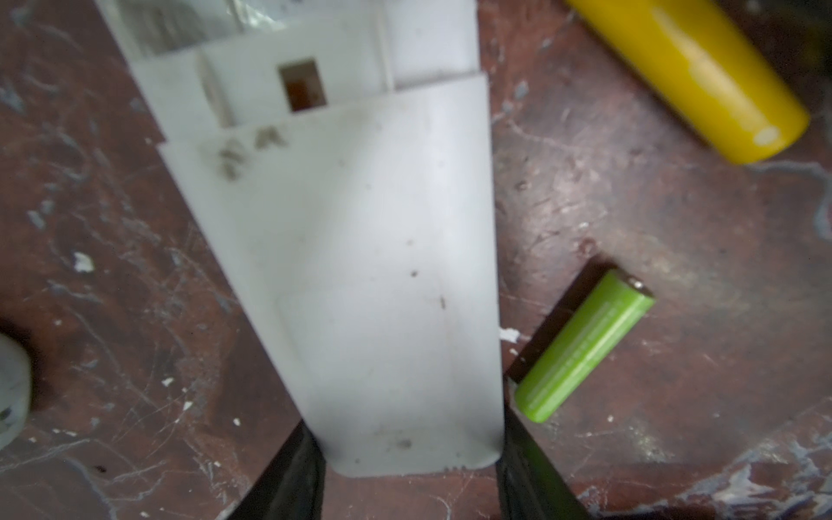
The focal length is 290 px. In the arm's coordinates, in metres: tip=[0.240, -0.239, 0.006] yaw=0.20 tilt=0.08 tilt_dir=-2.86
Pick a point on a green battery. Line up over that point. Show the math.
Green battery: pixel (619, 300)
Going straight down, the gripper lands at: (412, 428)
Gap right in the picture ~ 0.045 m
Gap up in the picture ~ 0.052 m
Picture right, in the arm's axes = (cos(yaw), sin(yaw)) = (cos(0.20), sin(0.20)) = (0.980, 0.199)
Picture up, in the arm's axes = (-sin(yaw), cos(yaw)) = (-0.199, 0.980)
Move = gap right * picture right + gap up * picture up = 0.045 * (0.980, 0.199) + 0.052 * (-0.199, 0.980) = (0.034, 0.060) m
New position = tip + move = (0.240, -0.239) + (0.034, 0.060) = (0.274, -0.179) m
Length of the move = sqrt(0.034**2 + 0.060**2) = 0.069 m
Already lined up (within 0.02 m)? 0.069 >= 0.02, so no
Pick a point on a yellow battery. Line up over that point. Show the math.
Yellow battery: pixel (680, 42)
Going straight down, the gripper lands at: (412, 428)
Gap right in the picture ~ 0.042 m
Gap up in the picture ~ 0.096 m
Picture right, in the arm's axes = (cos(yaw), sin(yaw)) = (cos(0.20), sin(0.20)) = (0.980, 0.199)
Picture up, in the arm's axes = (-sin(yaw), cos(yaw)) = (-0.199, 0.980)
Move = gap right * picture right + gap up * picture up = 0.042 * (0.980, 0.199) + 0.096 * (-0.199, 0.980) = (0.022, 0.102) m
New position = tip + move = (0.240, -0.239) + (0.022, 0.102) = (0.262, -0.137) m
Length of the move = sqrt(0.022**2 + 0.102**2) = 0.104 m
Already lined up (within 0.02 m)? 0.104 >= 0.02, so no
